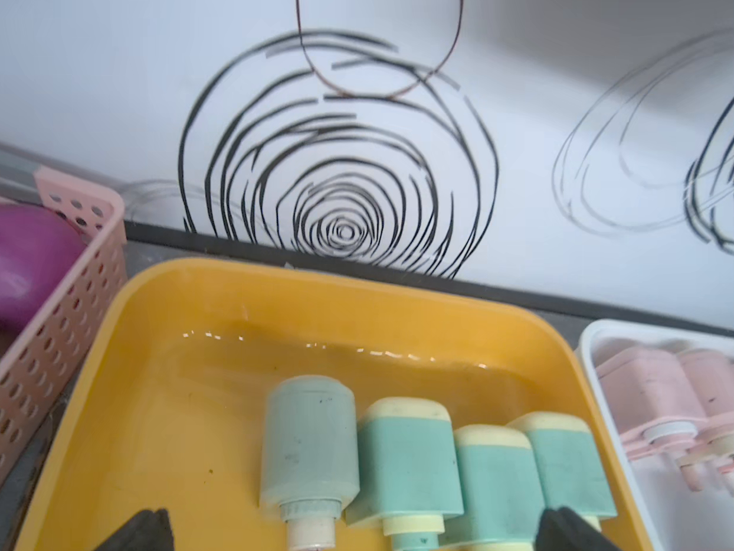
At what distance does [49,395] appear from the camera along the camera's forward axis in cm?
24.6

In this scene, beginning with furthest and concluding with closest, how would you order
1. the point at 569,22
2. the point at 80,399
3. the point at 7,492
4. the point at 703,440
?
the point at 703,440, the point at 569,22, the point at 7,492, the point at 80,399

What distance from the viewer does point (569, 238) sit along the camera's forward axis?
45.7 cm

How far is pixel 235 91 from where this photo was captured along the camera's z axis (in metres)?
0.324

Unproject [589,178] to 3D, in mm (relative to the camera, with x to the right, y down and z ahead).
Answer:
(217, -88, 405)

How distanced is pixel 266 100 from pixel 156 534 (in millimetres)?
311

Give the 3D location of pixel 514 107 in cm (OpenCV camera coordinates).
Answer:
(12.5, -13.2, 35.1)

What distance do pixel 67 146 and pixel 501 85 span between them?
0.374 m

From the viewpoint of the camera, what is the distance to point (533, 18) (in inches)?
12.02

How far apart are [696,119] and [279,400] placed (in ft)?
1.369

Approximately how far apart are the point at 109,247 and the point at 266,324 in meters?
0.123

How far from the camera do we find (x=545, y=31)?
1.022 ft

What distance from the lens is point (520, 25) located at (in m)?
0.308

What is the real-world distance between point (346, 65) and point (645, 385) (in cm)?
34.1

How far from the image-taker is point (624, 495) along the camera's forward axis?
268 mm

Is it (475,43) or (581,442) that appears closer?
(581,442)

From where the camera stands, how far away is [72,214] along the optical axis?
0.932ft

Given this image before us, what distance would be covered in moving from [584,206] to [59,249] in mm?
468

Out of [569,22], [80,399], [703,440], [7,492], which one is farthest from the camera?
[703,440]

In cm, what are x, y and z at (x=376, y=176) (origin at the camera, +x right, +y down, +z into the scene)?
(0.8, -8.8, 38.7)

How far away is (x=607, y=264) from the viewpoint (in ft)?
1.597

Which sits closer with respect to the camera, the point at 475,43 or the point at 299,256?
the point at 475,43

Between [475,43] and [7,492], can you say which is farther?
[475,43]
